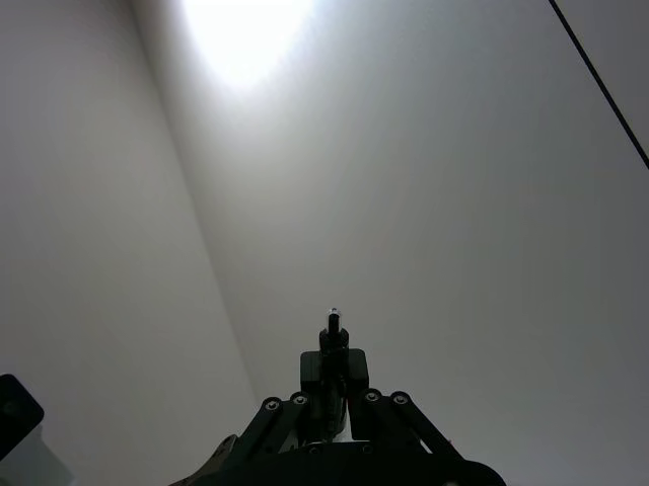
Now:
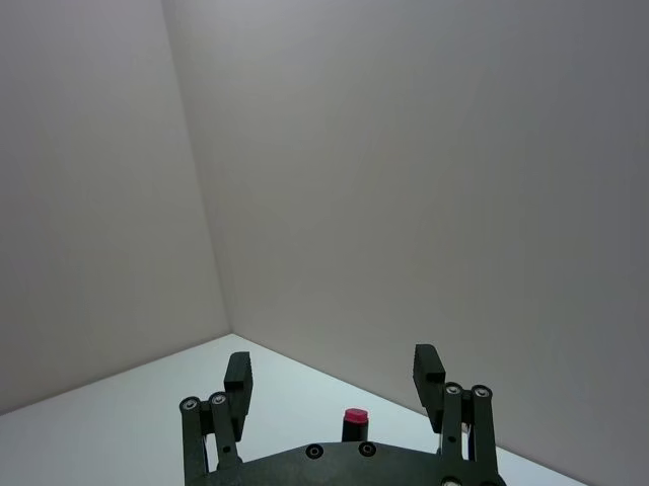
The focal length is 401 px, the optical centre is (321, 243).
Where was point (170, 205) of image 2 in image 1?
[218, 366]
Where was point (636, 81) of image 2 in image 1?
[527, 232]
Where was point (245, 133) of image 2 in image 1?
[279, 296]
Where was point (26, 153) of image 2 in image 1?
[112, 342]
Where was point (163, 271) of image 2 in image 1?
[218, 427]
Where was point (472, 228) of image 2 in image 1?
[468, 330]
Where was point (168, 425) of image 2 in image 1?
out of view
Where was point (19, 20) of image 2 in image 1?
[110, 247]
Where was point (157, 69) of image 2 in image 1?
[200, 261]
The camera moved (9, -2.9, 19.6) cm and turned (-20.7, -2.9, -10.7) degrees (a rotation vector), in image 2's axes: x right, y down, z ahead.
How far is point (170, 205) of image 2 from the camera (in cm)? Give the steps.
Match in image 1: (218, 366)
Lens distortion: small
Without the rotation = (218, 366) rotated by (20.7, 2.9, 10.7) degrees = (236, 199)
Disparity in x = 236 − 170 = 66 px
Pixels from centre = 236 − 321 = -85 px
Depth = (focal length × move right − pixels from centre × move ahead) ÷ disparity = (401 × 9 − (-85) × 19.6) ÷ 66 = (3609 − (-1666)) ÷ 66 = 5275 ÷ 66 = 79.9 cm
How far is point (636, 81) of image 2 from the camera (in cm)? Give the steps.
Match in image 1: (527, 232)
Lens distortion: small
Without the rotation = (527, 232) rotated by (20.7, 2.9, 10.7) degrees = (580, 123)
Disparity in x = 580 − 636 = -56 px
Pixels from centre = 580 − 321 = 259 px
Depth = (focal length × move right − pixels from centre × move ahead) ÷ disparity = (401 × 9 − 259 × 19.6) ÷ (-56) = (3609 − 5076.4) ÷ (-56) = -1467.4 ÷ (-56) = 26.2 cm
